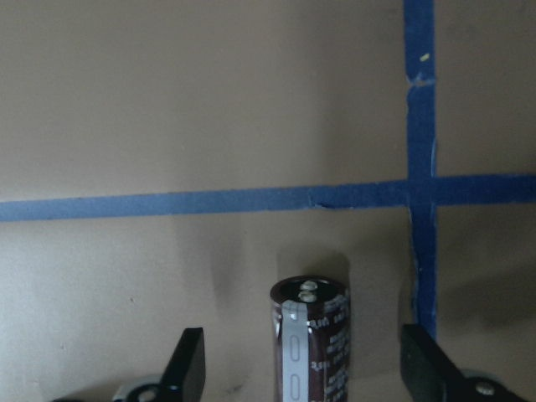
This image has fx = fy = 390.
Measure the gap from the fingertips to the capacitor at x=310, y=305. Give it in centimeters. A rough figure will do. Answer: 3 centimeters
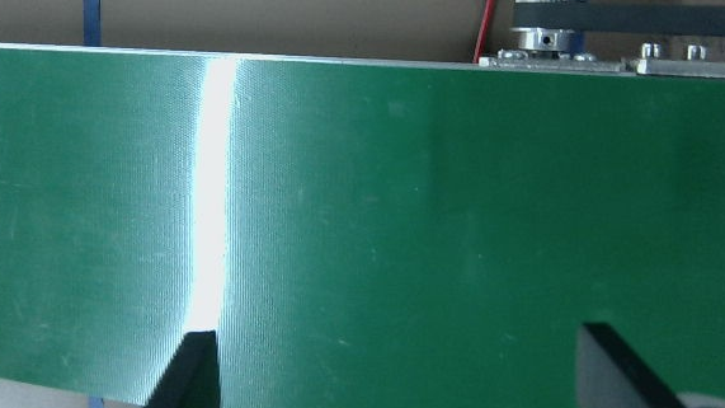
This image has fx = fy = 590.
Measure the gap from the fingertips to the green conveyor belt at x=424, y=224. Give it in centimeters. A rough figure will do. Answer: 7 centimeters
